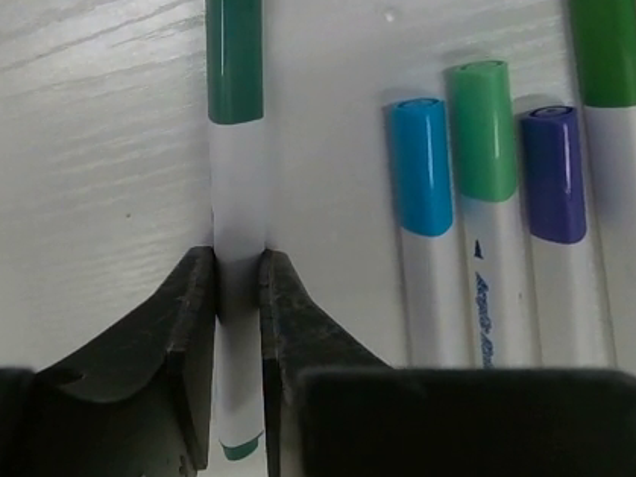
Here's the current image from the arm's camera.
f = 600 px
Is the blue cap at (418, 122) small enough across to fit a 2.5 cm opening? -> yes
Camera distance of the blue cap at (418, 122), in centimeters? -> 13.2 cm
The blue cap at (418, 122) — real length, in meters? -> 0.032 m
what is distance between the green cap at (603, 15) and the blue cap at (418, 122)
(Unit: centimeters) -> 4.4 cm
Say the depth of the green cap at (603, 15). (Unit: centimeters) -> 12.4 cm
